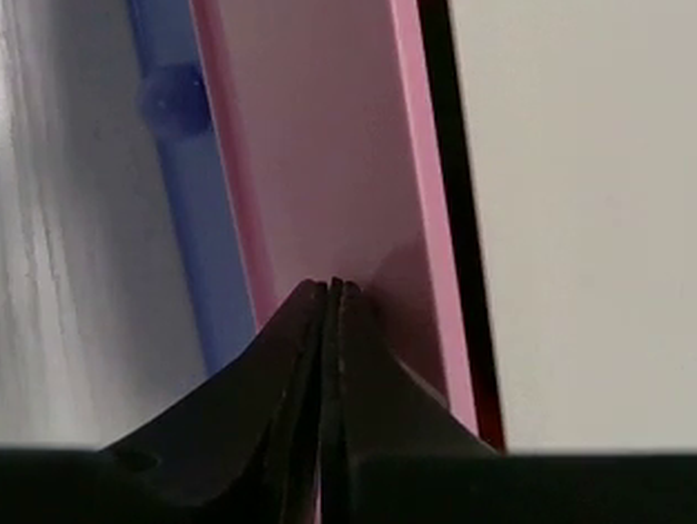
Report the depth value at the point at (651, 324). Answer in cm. 14.0 cm
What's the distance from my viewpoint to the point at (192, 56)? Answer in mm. 218 mm
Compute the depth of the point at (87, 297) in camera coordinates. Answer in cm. 25.9 cm
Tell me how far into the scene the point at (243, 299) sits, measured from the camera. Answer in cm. 23.7 cm
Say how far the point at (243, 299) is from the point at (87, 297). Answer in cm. 5.3 cm
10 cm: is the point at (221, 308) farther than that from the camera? Yep
